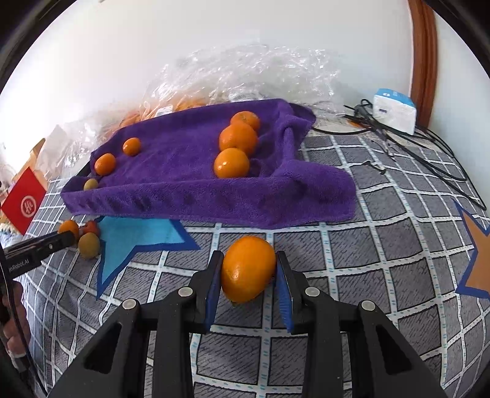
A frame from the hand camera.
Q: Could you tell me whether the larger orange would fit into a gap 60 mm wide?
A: yes
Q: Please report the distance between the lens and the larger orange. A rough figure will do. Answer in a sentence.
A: The larger orange sits 97 mm from the camera.
